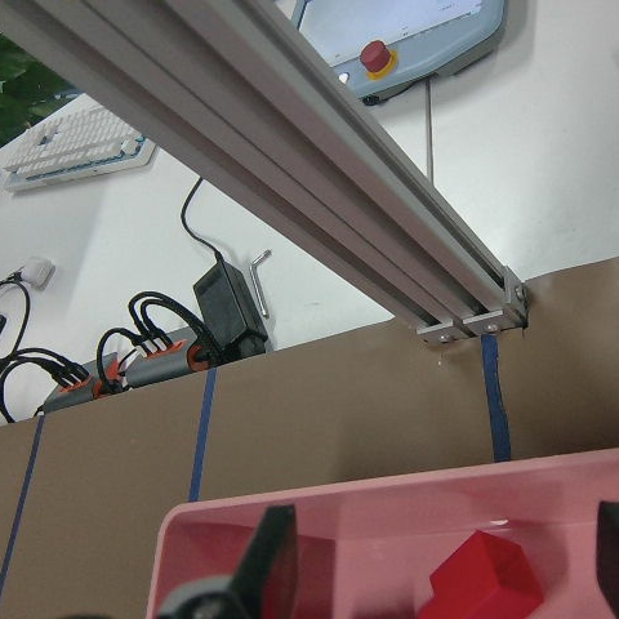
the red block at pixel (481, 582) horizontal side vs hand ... Right
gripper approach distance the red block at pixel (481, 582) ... 4.4 inches
